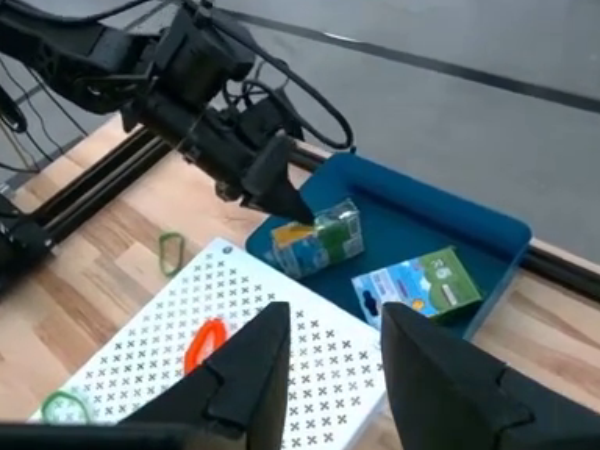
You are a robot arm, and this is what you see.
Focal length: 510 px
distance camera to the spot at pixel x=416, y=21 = 264.5 centimeters
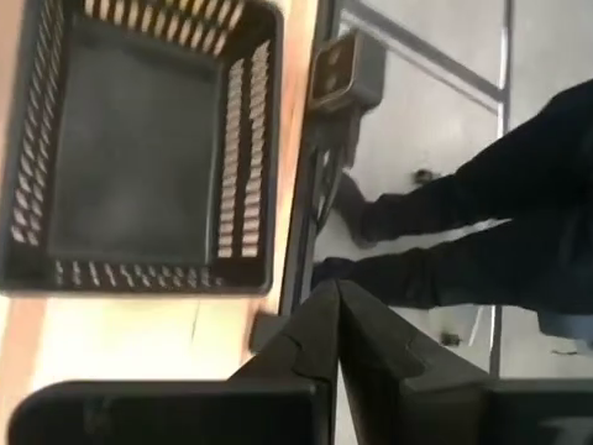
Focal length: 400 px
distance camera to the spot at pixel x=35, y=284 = 15.2 centimeters
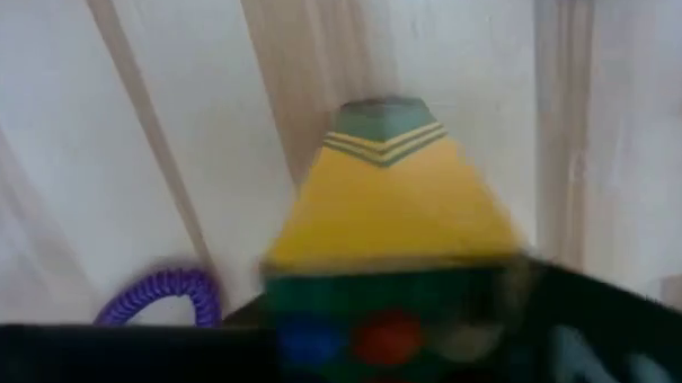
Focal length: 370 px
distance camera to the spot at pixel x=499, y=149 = 13.3 centimeters
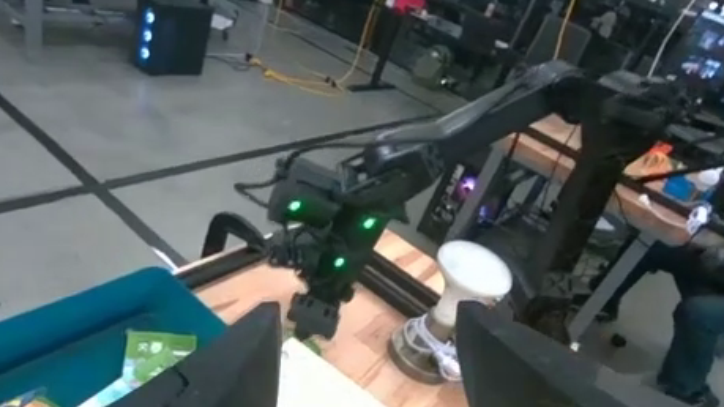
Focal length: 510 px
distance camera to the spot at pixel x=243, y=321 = 9.3 centimeters
